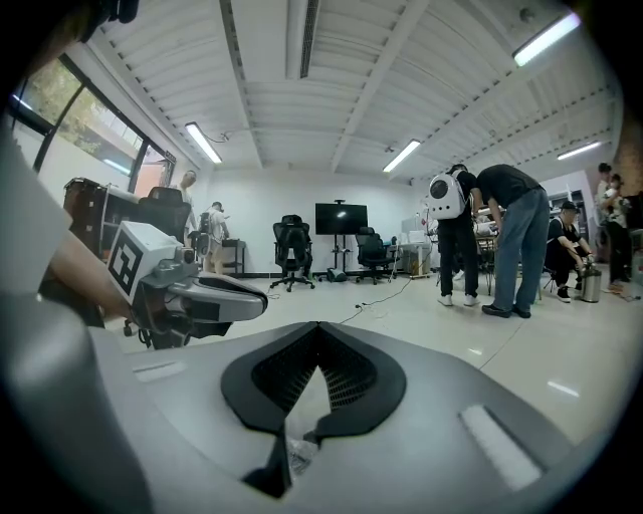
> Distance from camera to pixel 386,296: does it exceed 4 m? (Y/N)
N
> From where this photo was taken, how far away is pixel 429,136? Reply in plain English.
2.28 m or so.
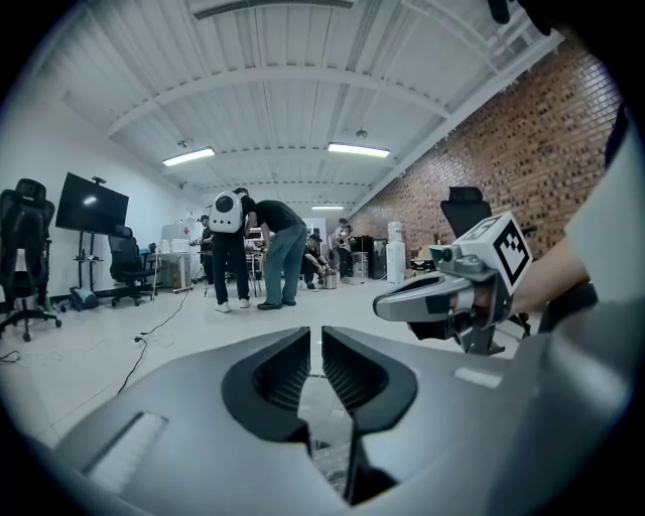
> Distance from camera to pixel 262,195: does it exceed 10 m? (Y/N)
N
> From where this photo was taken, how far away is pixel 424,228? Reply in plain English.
2.48 m or so.
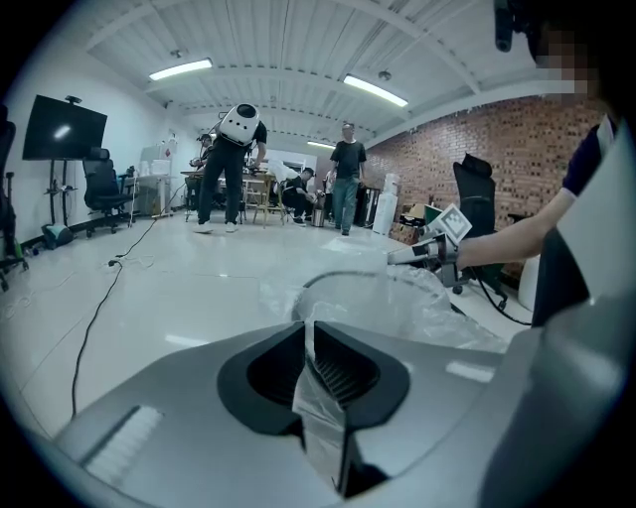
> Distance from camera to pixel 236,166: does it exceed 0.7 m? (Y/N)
Y
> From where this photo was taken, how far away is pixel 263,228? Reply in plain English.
1.89 m or so.
